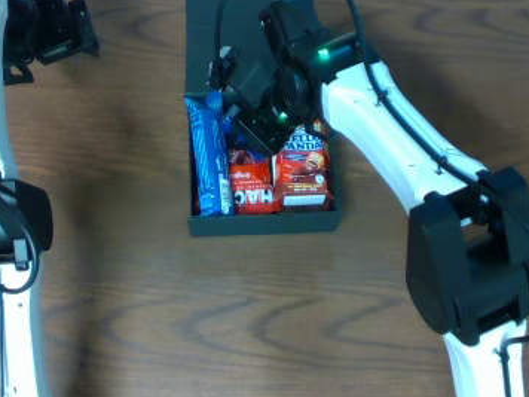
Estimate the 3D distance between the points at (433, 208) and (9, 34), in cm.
48.7
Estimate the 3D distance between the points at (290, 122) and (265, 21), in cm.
11.8
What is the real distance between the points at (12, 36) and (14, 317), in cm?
30.0
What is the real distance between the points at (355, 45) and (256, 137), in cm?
18.8
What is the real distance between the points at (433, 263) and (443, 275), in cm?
1.2
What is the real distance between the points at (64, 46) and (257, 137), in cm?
24.3
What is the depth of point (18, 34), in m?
0.727
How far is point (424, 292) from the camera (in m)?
0.567
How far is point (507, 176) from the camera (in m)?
0.528
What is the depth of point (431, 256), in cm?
52.1
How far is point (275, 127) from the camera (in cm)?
80.8
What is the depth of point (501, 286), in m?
0.547
